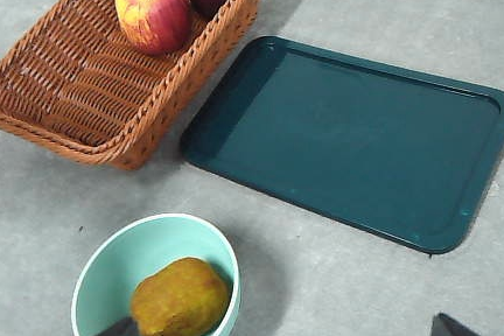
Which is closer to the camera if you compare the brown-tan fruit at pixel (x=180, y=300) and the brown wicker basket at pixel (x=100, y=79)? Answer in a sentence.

Between the brown-tan fruit at pixel (x=180, y=300) and the brown wicker basket at pixel (x=100, y=79), the one that comes first in depth is the brown-tan fruit.

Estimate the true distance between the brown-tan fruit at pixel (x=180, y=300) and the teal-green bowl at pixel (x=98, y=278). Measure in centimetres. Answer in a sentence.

The actual distance between the brown-tan fruit at pixel (x=180, y=300) and the teal-green bowl at pixel (x=98, y=278) is close to 6.5 centimetres.

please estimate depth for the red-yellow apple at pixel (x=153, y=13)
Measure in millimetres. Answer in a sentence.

Along the camera's viewing axis, the red-yellow apple at pixel (x=153, y=13) is 491 millimetres out.

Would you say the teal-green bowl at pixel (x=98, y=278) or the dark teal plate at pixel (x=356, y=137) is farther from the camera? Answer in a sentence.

Of the two, the teal-green bowl at pixel (x=98, y=278) and the dark teal plate at pixel (x=356, y=137), the farther is the dark teal plate.

